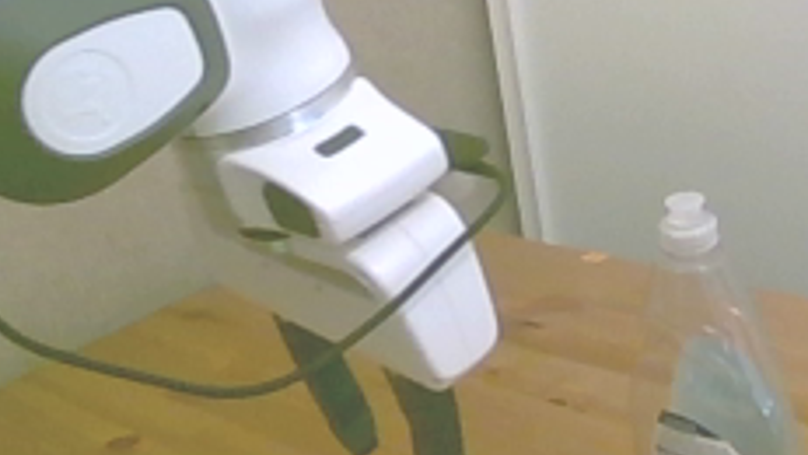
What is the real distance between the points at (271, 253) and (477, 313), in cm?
12.0
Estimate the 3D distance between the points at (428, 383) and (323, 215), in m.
0.119
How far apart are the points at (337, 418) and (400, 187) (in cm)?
20.3
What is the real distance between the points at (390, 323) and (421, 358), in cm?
2.2
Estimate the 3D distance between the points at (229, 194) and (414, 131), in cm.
8.3
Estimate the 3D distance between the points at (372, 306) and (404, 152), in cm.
7.2
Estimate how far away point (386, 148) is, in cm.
57.6
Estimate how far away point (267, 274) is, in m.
0.663
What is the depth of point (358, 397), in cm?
71.9
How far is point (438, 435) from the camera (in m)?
0.644
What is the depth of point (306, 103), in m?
0.583
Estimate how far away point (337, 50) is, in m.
0.601
